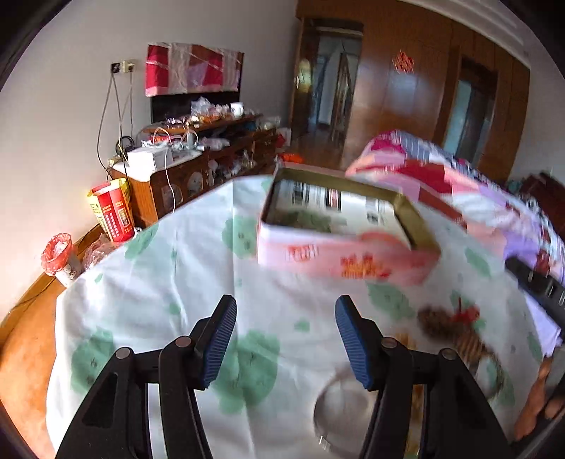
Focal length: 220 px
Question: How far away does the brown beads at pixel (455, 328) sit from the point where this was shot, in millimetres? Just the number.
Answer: 142

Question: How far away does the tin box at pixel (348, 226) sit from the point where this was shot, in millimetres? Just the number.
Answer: 279

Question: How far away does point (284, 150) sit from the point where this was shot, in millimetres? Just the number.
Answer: 2498

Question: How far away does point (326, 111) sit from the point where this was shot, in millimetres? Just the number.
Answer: 3631

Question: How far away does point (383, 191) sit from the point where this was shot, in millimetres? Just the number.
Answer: 301

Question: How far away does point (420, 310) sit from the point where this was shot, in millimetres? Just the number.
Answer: 178

